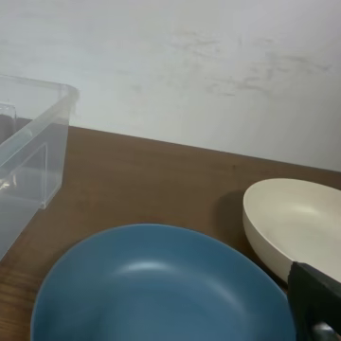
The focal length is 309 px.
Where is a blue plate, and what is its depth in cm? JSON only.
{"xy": [156, 283], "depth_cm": 30.9}
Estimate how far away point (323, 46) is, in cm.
49.3
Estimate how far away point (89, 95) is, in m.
0.608
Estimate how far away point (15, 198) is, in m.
0.297
